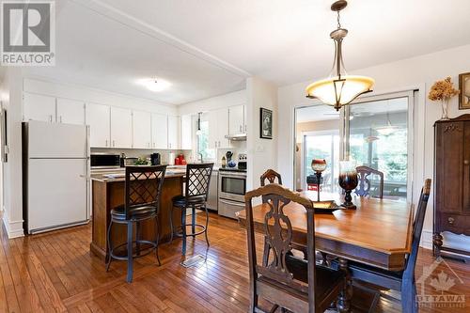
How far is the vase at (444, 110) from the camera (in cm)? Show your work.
Endpoints: (444, 99), (444, 119)
True size ≈ 25.1 cm
Size in the image = 119 − 99 = 20 px
Focal length ≈ 230 px
Distance from the camera = focal length × true size ÷ size in the image = 230 × 25.1 ÷ 20 = 288.6 cm
